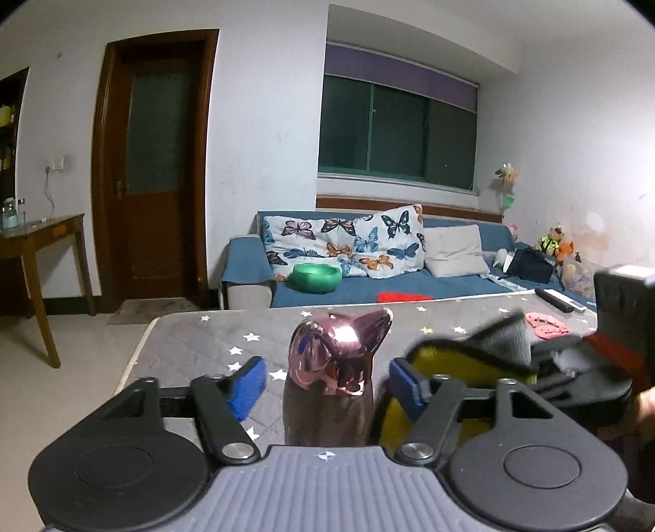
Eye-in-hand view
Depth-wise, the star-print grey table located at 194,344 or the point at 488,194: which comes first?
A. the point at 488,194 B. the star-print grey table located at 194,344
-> B
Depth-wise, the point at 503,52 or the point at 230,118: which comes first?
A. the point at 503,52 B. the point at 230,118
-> B
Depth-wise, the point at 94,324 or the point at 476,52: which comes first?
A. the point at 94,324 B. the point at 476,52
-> A
